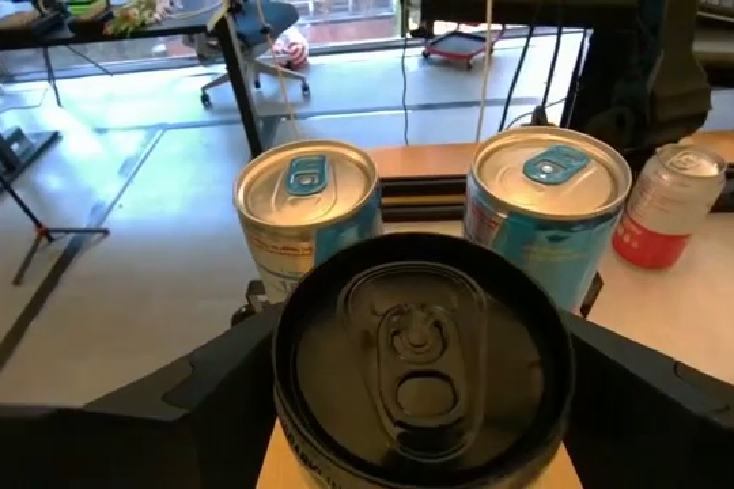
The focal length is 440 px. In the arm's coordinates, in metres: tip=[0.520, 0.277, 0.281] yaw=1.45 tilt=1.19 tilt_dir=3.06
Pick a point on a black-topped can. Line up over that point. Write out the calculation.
Black-topped can: pixel (420, 356)
Going straight down, the gripper lands at: (396, 325)
Error right in the picture ≈ 0.004 m
Error up in the picture ≈ -0.022 m
Picture right, in the arm's axes = (cos(yaw), sin(yaw)) = (cos(1.45), sin(1.45)) = (0.121, 0.993)
Picture up, in the arm's axes = (-sin(yaw), cos(yaw)) = (-0.993, 0.121)
Move = error right · picture right + error up · picture up = 0.004 · (0.121, 0.993) + (-0.022) · (-0.993, 0.121) = (0.022, 0.001) m
Target = tip + move = (0.520, 0.277) + (0.022, 0.001) = (0.542, 0.278) m
Distance to move = √(0.022² + 0.001²) = 0.022 m
Lined up before moving (within 0.02 m)? 0.022 ≥ 0.02, so no
